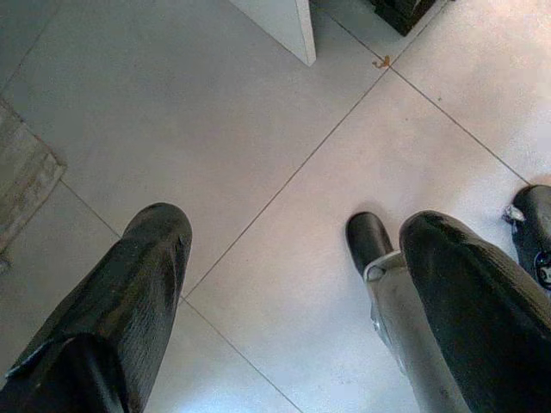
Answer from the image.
distance from camera to the tiled floor at (258, 129)?
0.605 m

distance from camera to the spot at (260, 43)?
0.590 m

distance from camera to the spot at (131, 43)?
0.632 m

distance from camera to the spot at (331, 104)?
0.585 m

distance from camera to the spot at (177, 57)?
0.617 m

distance from camera to the spot at (127, 394)?
0.062 m

